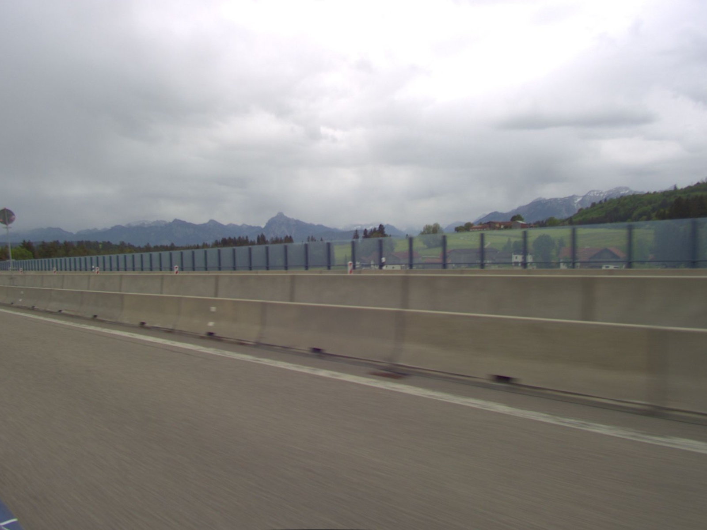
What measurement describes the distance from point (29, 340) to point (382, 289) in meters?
7.80

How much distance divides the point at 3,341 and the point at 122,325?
9.20 ft

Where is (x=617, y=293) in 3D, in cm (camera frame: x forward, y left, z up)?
(633, -361, -38)

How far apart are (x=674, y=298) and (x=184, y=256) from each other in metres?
38.4

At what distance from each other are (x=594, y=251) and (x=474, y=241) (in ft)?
17.0

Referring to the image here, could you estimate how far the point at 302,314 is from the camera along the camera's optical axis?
7579mm

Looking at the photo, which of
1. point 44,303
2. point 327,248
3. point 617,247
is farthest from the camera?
point 327,248

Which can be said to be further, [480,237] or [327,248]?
[327,248]

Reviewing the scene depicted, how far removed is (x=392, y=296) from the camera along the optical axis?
8.48m

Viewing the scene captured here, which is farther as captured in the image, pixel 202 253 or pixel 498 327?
pixel 202 253

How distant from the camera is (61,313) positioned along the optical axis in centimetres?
1430

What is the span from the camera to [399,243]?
82.2ft

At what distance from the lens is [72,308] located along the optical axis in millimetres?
13926

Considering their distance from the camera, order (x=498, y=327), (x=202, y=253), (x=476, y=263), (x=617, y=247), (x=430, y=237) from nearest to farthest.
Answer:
1. (x=498, y=327)
2. (x=617, y=247)
3. (x=476, y=263)
4. (x=430, y=237)
5. (x=202, y=253)

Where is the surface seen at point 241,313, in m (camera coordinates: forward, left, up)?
(8.60, 2.22, -0.93)

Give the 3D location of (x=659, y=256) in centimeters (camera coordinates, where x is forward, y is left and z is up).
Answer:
(1794, -1179, 31)

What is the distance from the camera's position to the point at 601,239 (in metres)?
19.1

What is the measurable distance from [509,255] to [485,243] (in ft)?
4.27

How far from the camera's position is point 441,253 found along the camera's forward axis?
23520mm

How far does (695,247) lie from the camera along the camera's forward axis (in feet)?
56.5

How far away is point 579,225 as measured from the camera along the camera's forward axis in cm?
1960

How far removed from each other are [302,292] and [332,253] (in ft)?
49.5

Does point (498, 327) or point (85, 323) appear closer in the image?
point (498, 327)
